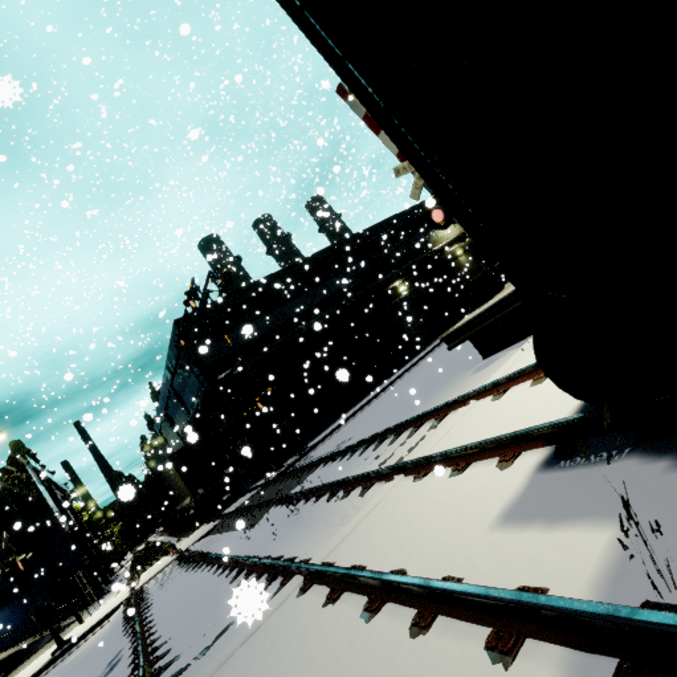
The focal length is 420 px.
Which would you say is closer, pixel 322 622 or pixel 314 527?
pixel 322 622

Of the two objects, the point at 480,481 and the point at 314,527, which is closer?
the point at 480,481

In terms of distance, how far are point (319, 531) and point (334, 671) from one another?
4230 millimetres

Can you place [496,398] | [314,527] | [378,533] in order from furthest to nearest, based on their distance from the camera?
1. [314,527]
2. [496,398]
3. [378,533]

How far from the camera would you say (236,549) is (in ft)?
35.4

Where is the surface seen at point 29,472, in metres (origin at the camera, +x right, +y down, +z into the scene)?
(-21.15, 9.21, 28.75)

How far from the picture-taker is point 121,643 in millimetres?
10253

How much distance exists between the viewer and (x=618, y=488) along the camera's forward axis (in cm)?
289

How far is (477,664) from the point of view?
2341 mm

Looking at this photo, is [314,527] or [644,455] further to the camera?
[314,527]

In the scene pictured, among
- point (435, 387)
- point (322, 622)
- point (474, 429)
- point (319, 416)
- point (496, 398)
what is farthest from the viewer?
point (319, 416)

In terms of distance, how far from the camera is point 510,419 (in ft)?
18.0

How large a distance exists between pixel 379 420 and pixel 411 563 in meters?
12.1

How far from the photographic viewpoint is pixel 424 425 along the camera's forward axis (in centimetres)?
894

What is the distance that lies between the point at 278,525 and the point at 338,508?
12.0 feet

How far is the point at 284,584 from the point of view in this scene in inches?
219

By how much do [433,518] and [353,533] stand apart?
169 centimetres

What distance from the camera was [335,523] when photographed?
7.06 meters

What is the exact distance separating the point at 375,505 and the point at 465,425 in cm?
186

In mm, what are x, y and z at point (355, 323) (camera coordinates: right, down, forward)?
(1266, -1039, 31521)

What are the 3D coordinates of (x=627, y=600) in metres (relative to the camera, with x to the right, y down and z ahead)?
(1.39, 1.27, 2.10)

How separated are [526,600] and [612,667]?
0.44 meters

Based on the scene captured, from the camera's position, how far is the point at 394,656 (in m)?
2.86
